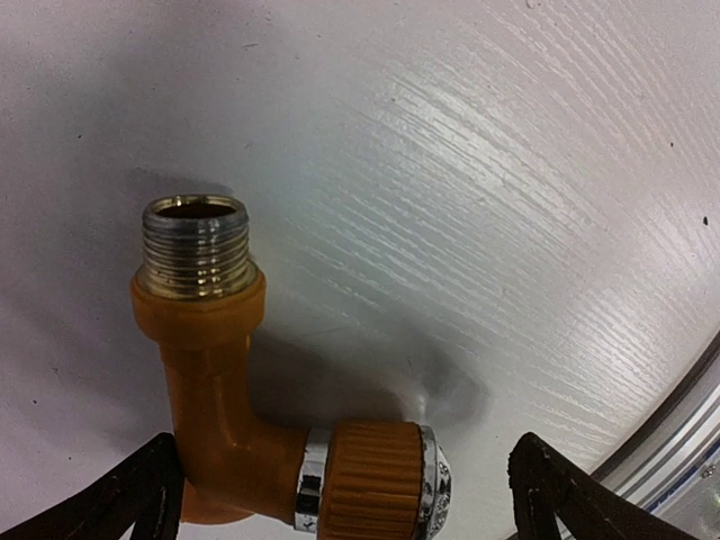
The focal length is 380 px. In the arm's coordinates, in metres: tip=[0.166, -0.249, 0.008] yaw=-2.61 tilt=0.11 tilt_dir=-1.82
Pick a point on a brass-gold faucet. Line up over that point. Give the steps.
Brass-gold faucet: pixel (225, 371)
Going straight down, the gripper lands at: (351, 457)
Gap right in the picture ≈ -0.027 m
Gap up in the picture ≈ 0.033 m
Picture right, in the arm's axes = (cos(yaw), sin(yaw)) = (cos(-2.61), sin(-2.61)) = (-0.862, -0.507)
Picture up, in the arm's axes = (-sin(yaw), cos(yaw)) = (0.507, -0.862)
Move = gap right × picture right + gap up × picture up = -0.027 × (-0.862, -0.507) + 0.033 × (0.507, -0.862) = (0.040, -0.015) m
New position = tip + move = (0.166, -0.249) + (0.040, -0.015) = (0.206, -0.264) m
Length of the move = √(0.040² + (-0.015)²) = 0.043 m
Lined up already (within 0.02 m)? 0.043 ≥ 0.02, so no
